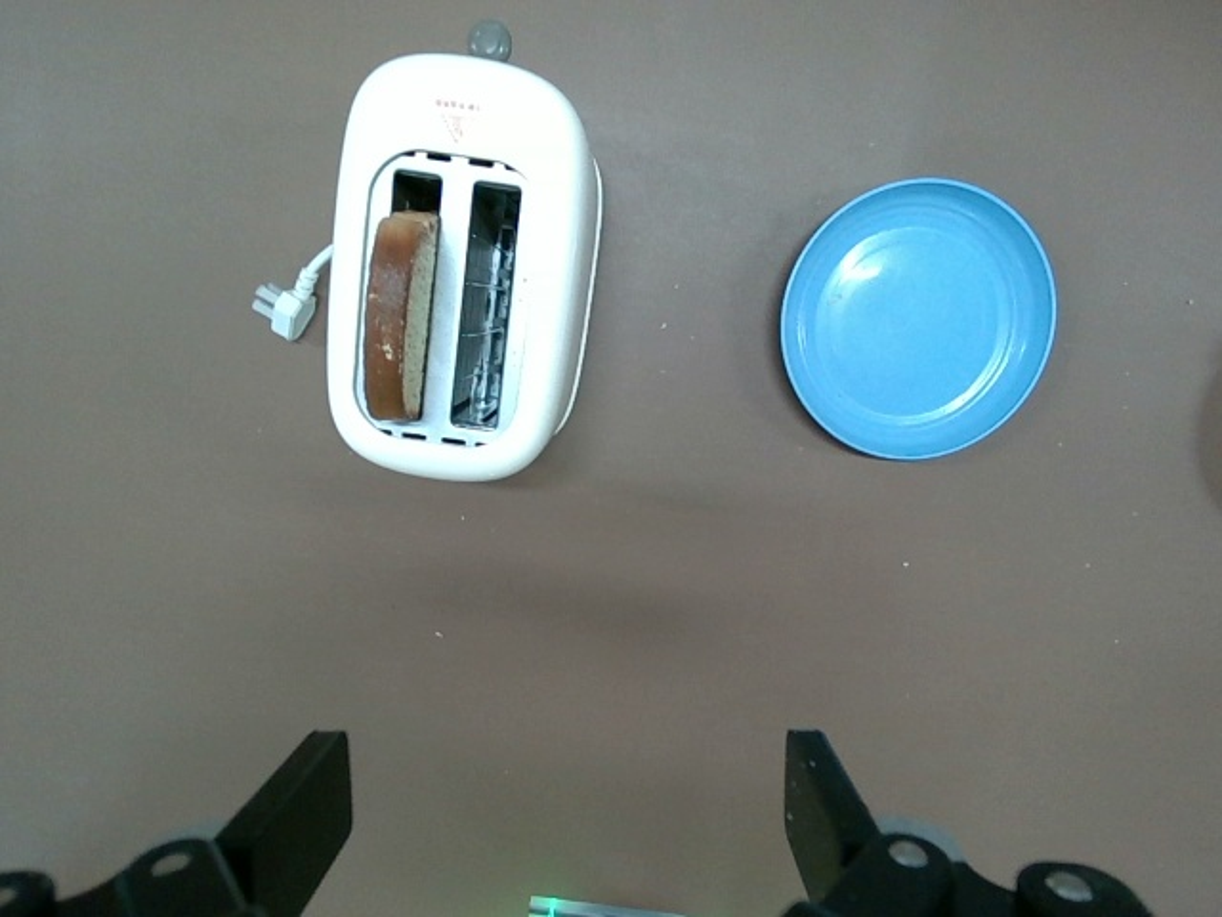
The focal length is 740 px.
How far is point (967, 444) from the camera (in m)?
0.55
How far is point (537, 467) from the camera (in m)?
0.57
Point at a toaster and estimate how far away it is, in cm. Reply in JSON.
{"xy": [545, 230], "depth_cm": 38.5}
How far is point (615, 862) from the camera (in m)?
0.64
